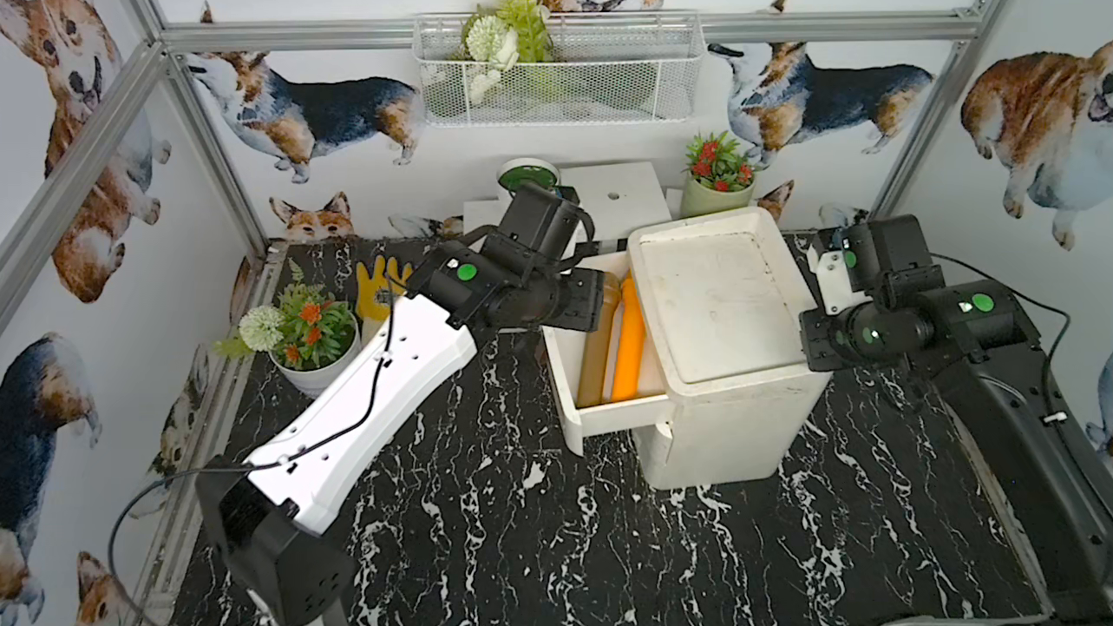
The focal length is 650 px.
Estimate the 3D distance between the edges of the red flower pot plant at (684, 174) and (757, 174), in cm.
10.7
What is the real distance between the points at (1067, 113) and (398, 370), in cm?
90.4
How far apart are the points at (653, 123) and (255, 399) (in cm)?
74.6
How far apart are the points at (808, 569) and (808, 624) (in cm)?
7.0
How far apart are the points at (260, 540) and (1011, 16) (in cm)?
112.2
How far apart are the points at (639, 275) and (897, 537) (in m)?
0.500
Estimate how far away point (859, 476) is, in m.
0.936
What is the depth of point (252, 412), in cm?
101.1
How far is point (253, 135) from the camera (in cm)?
108.8
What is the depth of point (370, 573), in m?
0.853
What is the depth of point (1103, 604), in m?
0.400
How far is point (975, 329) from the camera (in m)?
0.486
